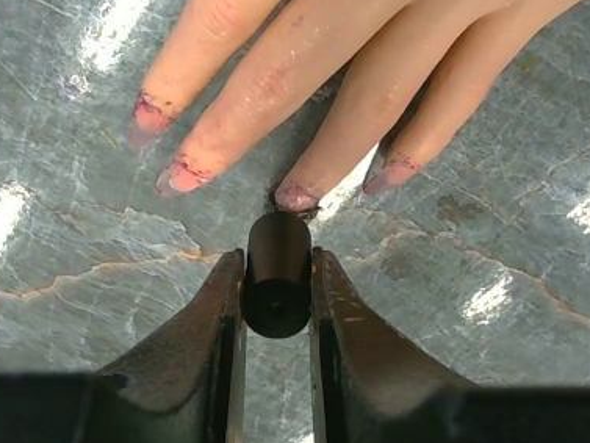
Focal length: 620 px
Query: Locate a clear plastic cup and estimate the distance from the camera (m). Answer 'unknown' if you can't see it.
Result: unknown
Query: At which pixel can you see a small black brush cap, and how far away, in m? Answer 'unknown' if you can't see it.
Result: (276,266), 0.133 m
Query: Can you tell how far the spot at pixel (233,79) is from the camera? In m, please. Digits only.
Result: 0.142
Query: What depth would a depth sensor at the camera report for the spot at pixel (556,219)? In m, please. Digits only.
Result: 0.185
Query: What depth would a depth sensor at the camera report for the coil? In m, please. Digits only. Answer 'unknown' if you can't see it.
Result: unknown
